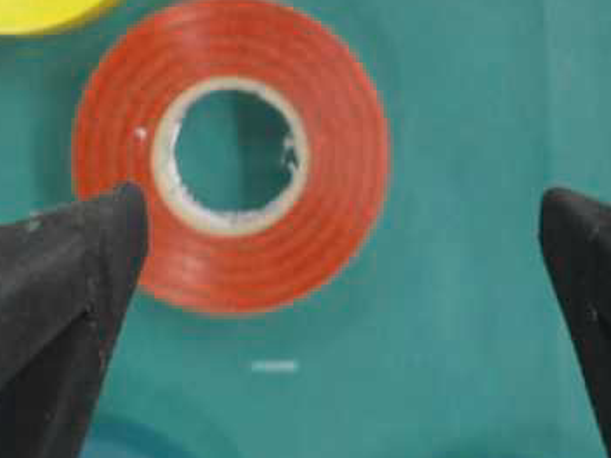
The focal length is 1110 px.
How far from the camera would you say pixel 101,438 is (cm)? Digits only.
27.2
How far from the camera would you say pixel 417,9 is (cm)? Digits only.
28.0
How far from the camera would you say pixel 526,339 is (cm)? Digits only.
28.8
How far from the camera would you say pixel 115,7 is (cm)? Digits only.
27.8
